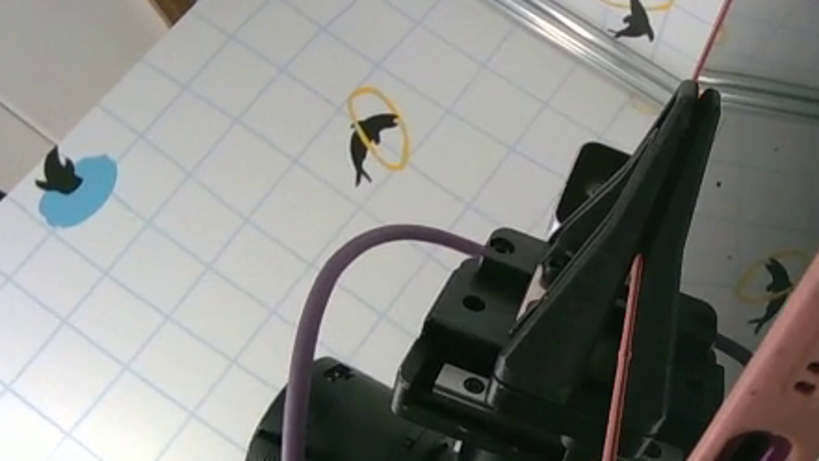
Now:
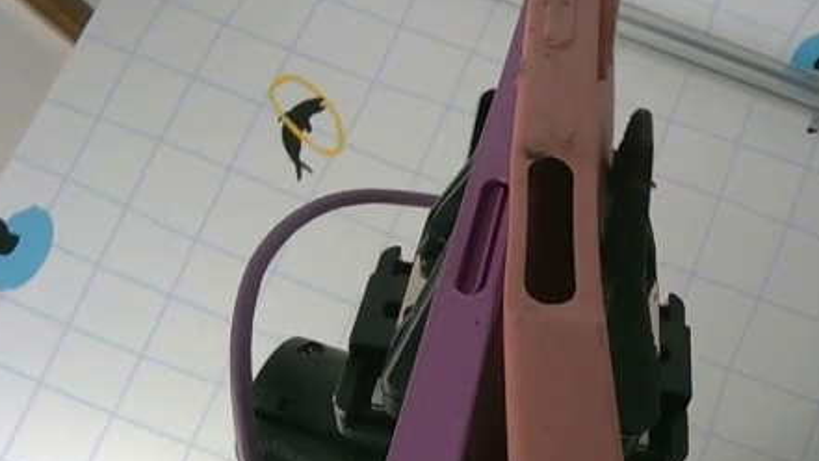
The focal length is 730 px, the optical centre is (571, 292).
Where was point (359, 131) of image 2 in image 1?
[423, 153]
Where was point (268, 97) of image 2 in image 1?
[346, 104]
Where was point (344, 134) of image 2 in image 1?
[409, 153]
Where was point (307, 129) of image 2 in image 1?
[375, 140]
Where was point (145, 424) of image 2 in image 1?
[154, 384]
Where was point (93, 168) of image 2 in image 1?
[168, 132]
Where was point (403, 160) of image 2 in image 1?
[459, 190]
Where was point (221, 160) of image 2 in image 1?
[289, 152]
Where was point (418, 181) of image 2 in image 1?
[468, 213]
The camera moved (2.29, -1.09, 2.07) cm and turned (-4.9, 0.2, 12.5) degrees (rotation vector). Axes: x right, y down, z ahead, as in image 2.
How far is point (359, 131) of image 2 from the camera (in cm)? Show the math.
Match in image 1: (423, 153)
Lens distortion: small
With the camera's turn undone = (423, 153) rotated by (4.9, -0.2, -12.5) degrees = (384, 124)
Shift in x = 384 - 359 = 25 px
Pixels from centre = 384 - 571 = -187 px
Depth = (focal length * move right - pixels from centre * move ahead) / shift = (730 * 2.29 - (-187) * 2.07) / 25 = (1671.7 - (-387.09)) / 25 = 2058.79 / 25 = 82.4 cm
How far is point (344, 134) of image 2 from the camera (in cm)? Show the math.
Match in image 1: (409, 153)
Lens distortion: small
With the camera's turn undone = (409, 153) rotated by (4.9, -0.2, -12.5) degrees = (370, 127)
Shift in x = 370 - 344 = 26 px
Pixels from centre = 370 - 571 = -201 px
Depth = (focal length * move right - pixels from centre * move ahead) / shift = (730 * 2.29 - (-201) * 2.07) / 26 = (1671.7 - (-416.07)) / 26 = 2087.77 / 26 = 80.3 cm
